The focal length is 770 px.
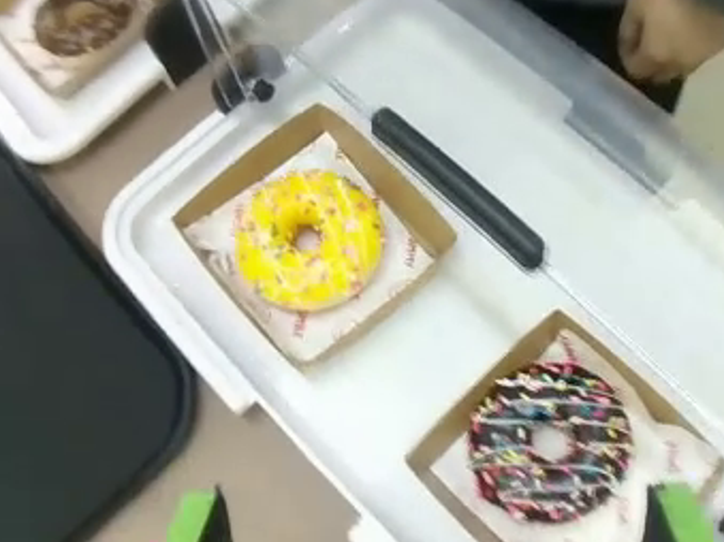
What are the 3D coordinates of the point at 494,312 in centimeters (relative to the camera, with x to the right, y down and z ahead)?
(8.2, 2.6, 47.4)

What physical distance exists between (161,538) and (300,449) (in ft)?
0.352

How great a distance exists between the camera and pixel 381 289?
48.6cm

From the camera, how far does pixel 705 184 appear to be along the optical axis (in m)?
0.329

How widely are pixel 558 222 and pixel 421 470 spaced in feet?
0.636

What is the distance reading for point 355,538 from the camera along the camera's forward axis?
1.377ft

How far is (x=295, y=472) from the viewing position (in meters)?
0.462

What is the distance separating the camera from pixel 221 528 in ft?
0.431

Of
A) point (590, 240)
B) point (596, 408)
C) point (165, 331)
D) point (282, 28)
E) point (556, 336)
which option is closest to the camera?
point (590, 240)

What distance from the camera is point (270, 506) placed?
0.457 metres

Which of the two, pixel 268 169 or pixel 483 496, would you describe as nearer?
pixel 483 496

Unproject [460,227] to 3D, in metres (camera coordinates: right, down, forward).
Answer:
(0.064, -0.028, 0.498)

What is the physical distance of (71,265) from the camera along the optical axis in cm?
53.5

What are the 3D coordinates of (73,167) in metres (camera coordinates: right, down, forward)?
(-0.224, -0.079, 0.567)

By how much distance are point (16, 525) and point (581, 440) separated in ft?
1.223

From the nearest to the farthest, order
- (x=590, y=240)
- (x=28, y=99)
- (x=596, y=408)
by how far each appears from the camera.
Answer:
(x=590, y=240) < (x=596, y=408) < (x=28, y=99)

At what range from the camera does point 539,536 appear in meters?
0.419

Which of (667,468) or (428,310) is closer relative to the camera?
(667,468)

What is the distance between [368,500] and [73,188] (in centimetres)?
32.1

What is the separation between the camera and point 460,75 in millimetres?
352

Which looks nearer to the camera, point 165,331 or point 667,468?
point 667,468

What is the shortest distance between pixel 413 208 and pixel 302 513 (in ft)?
0.663

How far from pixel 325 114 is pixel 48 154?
215 millimetres
